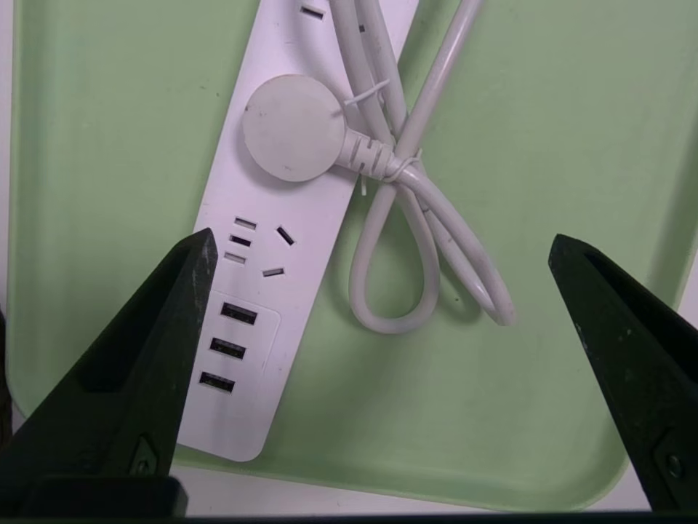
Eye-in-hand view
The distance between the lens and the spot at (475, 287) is 18.3 centimeters.
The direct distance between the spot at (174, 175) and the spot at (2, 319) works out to 9.8 centimeters.
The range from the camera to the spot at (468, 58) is 18.0 centimeters.
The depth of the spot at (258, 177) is 16.8 centimeters.
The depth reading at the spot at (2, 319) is 19.6 centimeters.
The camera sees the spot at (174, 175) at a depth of 18.8 centimeters.
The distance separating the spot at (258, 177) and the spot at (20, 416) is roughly 15.7 centimeters.
